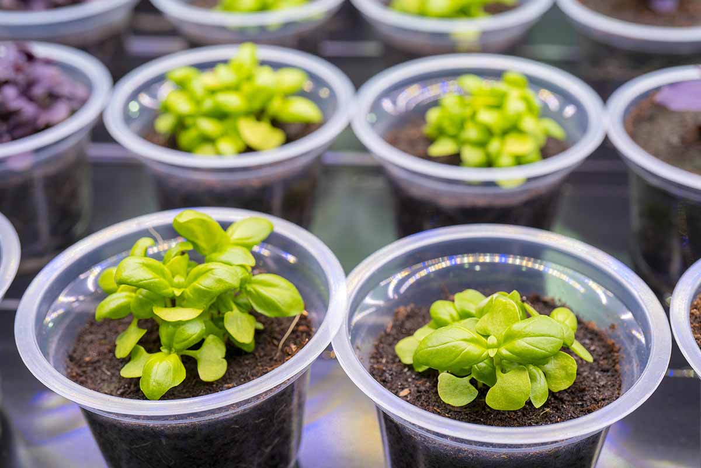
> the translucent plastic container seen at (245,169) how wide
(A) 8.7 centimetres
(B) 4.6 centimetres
A
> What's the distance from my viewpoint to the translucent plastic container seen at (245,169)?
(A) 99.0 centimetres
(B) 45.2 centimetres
B
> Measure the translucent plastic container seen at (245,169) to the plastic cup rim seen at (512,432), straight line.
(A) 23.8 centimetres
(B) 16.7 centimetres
B
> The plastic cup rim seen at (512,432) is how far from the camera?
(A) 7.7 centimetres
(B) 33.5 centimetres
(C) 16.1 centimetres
B
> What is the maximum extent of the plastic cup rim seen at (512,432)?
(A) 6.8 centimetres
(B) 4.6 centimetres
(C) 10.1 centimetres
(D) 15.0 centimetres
C
